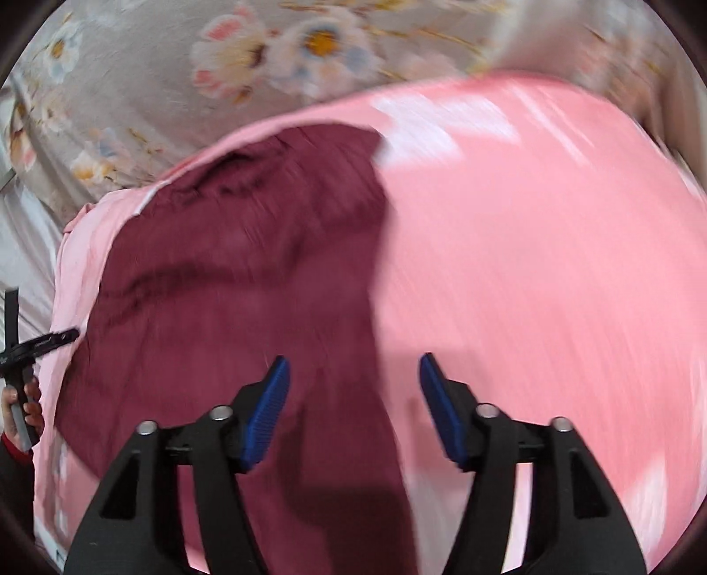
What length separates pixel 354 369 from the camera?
0.166 m

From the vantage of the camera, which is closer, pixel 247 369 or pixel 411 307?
pixel 247 369

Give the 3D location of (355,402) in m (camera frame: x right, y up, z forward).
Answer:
(0.001, -0.070, 0.154)

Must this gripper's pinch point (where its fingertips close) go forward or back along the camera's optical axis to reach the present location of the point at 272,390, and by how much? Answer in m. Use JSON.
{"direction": "back", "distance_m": 0.037}

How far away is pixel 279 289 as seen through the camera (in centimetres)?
20.6

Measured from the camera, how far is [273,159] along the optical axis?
1.175 ft

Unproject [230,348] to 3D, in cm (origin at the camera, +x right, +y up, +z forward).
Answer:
(-9.4, -4.7, 19.0)

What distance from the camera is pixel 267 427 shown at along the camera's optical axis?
81 millimetres

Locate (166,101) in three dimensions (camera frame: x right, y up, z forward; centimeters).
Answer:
(-39.7, 39.3, 36.8)

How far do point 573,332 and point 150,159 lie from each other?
2.807 ft

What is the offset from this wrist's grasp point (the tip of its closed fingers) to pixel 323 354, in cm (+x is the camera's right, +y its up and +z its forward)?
(-2.1, -0.7, 4.3)

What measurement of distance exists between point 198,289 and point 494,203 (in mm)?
306

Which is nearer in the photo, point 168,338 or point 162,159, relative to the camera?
point 168,338

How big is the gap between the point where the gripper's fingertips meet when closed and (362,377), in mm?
39

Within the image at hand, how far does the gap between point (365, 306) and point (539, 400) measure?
5.30 inches

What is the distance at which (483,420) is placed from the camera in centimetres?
6.9

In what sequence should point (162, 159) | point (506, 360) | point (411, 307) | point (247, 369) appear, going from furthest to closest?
1. point (162, 159)
2. point (411, 307)
3. point (247, 369)
4. point (506, 360)

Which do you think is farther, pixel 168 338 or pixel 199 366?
pixel 168 338

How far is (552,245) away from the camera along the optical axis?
0.632ft

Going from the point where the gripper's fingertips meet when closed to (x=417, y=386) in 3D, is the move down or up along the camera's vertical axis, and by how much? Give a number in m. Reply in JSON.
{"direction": "down", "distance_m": 0.027}

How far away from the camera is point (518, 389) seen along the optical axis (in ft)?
0.453

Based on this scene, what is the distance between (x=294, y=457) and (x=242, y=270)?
0.536 ft

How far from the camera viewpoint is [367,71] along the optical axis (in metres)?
0.423

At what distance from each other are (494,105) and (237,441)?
0.557 meters

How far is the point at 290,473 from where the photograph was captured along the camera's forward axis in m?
0.131

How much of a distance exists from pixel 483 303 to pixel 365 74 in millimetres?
515

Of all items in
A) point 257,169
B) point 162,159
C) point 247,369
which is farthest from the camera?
point 162,159
